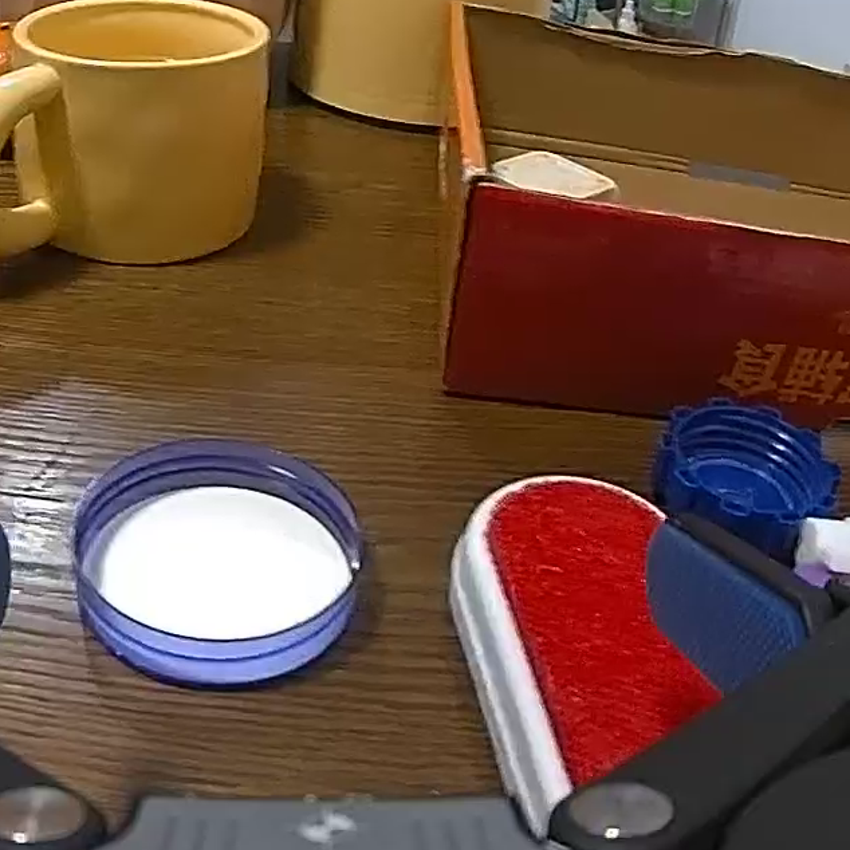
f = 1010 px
Checking: how far is the red brush from my camera right now? No need to be exact.
Approx. 0.18 meters.
The blue lid at pixel (219, 558): how wide? No need to be exact.
Approx. 0.07 meters.
Which is closer to where the photo was taken from, the blue lid at pixel (219, 558) or the blue cap at pixel (748, 449)?
The blue lid.
Give me the depth of the red cardboard box. No need to be exact.
Approx. 0.27 meters.
